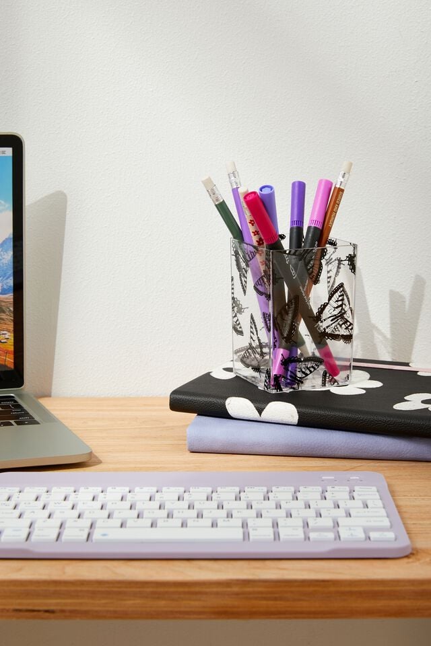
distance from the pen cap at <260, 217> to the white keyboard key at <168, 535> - 24.9 cm
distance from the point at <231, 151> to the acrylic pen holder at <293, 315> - 17.9 cm
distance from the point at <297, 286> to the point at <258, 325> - 5.0 cm
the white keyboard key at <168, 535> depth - 54.7 cm
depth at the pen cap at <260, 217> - 68.6 cm
